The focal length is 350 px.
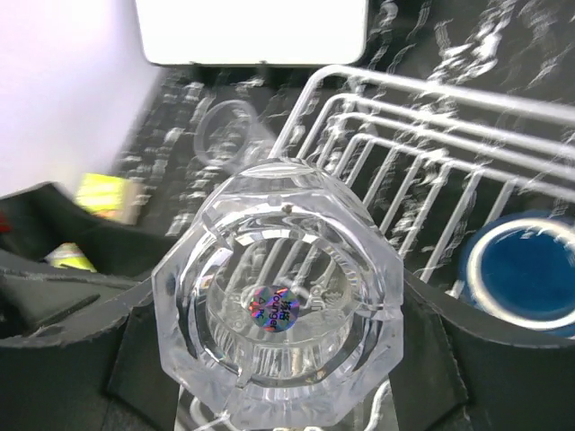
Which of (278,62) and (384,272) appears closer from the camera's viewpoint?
(384,272)

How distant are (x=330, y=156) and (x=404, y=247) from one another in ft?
0.482

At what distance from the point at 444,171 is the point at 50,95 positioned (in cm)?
60.4

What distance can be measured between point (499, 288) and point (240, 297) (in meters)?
0.202

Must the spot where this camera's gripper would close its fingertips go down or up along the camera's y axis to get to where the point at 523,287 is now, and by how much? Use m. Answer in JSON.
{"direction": "down", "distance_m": 0.024}

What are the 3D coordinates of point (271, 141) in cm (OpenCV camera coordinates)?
(-2.7, -10.8, 49.0)

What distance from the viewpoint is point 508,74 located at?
365 millimetres

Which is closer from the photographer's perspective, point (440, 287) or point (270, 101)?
point (440, 287)

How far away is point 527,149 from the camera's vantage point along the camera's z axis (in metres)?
0.339

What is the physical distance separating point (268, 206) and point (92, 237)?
246mm

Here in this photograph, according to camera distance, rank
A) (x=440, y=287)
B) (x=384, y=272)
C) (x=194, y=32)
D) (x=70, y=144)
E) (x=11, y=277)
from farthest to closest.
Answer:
(x=70, y=144)
(x=194, y=32)
(x=440, y=287)
(x=11, y=277)
(x=384, y=272)

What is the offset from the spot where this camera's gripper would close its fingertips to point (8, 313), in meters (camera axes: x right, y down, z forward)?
(-0.152, 0.032, 0.040)

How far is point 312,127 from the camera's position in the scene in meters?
0.465

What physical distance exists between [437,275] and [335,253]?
29.5 centimetres

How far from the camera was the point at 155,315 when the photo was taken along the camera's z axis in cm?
9.5

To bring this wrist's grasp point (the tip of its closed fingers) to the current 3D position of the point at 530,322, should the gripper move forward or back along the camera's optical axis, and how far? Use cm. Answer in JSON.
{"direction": "forward", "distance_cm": 6.5}

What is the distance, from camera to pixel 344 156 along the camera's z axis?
43.2 centimetres

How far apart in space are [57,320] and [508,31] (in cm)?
48.5

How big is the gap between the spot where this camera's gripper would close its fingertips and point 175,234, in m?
0.421

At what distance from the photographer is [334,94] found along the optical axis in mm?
462

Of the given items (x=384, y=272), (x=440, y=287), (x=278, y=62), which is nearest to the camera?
(x=384, y=272)

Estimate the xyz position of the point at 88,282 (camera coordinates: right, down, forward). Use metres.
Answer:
(-0.114, 0.036, 0.197)

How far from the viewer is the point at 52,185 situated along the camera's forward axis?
0.278m

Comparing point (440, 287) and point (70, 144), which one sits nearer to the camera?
point (440, 287)

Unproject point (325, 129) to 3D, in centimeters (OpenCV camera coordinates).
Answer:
(4.5, -11.6, 45.5)

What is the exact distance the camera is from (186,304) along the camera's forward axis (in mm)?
93

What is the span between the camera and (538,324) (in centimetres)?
21.2
